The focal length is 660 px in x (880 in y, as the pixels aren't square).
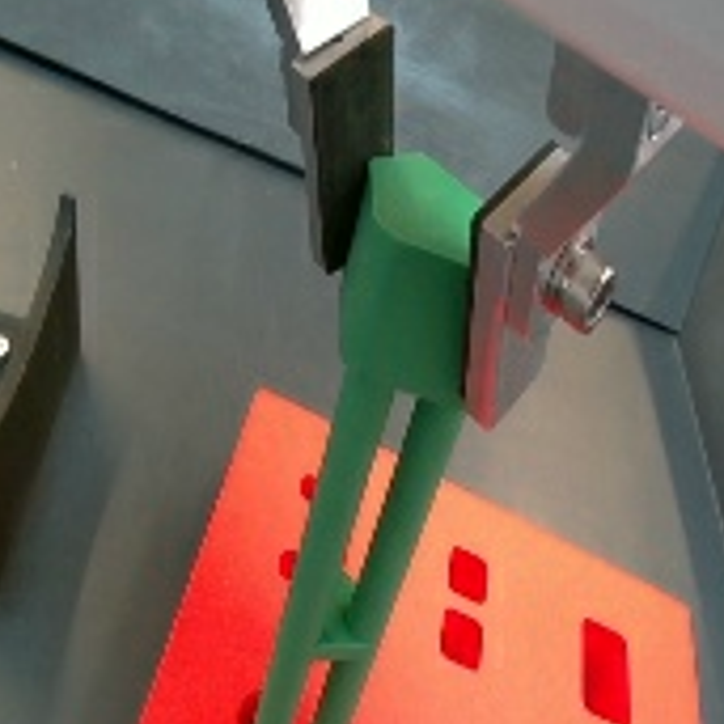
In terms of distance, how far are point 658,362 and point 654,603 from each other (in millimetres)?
227

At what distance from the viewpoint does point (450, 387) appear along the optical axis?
137mm

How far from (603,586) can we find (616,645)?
22mm

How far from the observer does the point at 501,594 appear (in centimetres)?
29.1

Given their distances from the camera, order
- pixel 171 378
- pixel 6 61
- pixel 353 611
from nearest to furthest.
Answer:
pixel 353 611 → pixel 171 378 → pixel 6 61

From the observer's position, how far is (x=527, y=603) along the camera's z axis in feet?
0.959

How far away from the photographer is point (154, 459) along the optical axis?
0.333 m

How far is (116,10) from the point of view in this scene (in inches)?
18.13

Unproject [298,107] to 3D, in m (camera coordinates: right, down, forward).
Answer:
(-0.012, -0.038, 0.136)

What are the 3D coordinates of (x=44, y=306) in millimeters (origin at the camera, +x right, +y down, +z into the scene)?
(-134, -17, 287)

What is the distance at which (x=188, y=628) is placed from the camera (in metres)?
0.242

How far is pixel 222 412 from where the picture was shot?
360 mm

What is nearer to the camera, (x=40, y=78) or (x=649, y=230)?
(x=40, y=78)

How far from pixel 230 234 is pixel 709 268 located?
374mm

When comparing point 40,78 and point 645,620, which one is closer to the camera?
point 645,620

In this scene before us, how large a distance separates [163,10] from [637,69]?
1.497ft

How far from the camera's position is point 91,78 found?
46.2cm

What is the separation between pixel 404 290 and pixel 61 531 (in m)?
0.234

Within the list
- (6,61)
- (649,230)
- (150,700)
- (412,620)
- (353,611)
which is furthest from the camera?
(649,230)

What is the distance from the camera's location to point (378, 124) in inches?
5.64

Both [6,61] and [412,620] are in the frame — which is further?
[6,61]

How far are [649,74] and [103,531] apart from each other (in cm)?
29.3

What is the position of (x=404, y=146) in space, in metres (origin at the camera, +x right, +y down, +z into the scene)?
(0.031, -0.117, 0.490)
